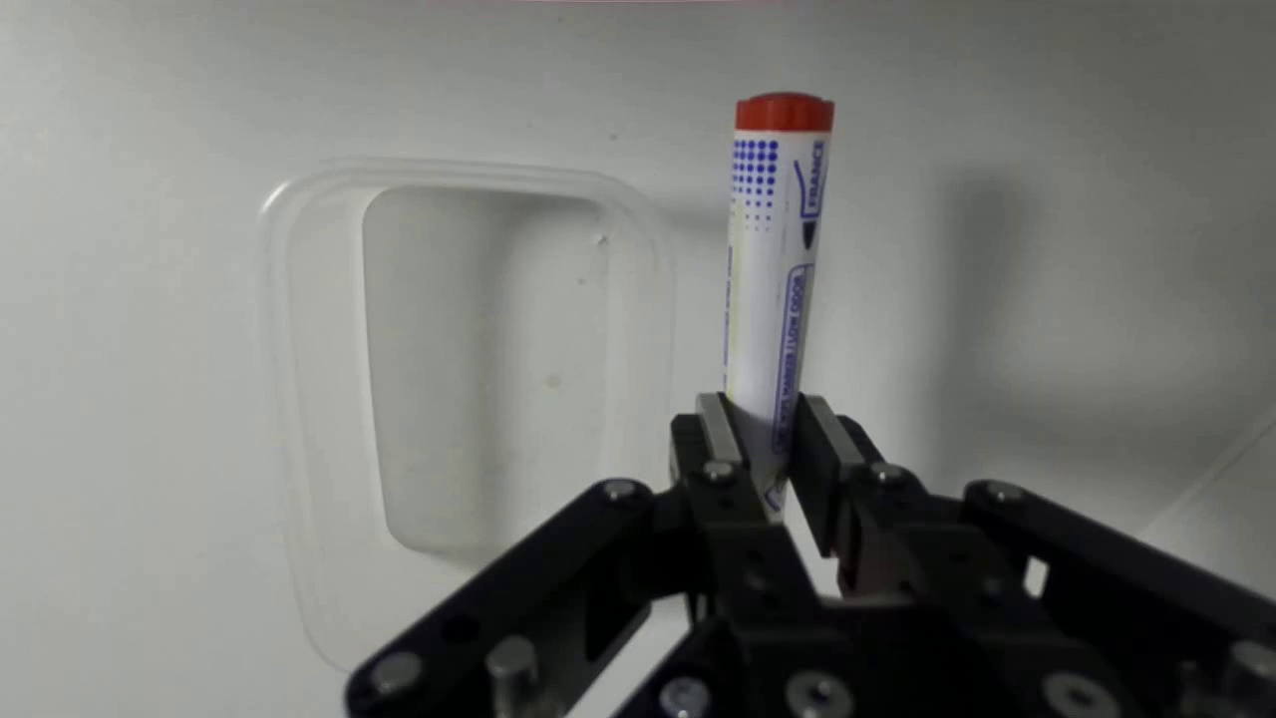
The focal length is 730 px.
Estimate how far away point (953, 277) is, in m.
0.27
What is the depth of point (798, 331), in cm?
15.8
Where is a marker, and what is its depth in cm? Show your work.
Pixel: (781, 260)
Edges: (727, 299), (807, 308)
Size in the image = √((807 − 727)² + (308 − 299)²) = 81 px
Physical size ≈ 1.7 cm
Distance = focal length × physical size ÷ size in the image = 730 × 1.7 ÷ 81 = 15.3 cm
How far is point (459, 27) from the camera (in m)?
0.22
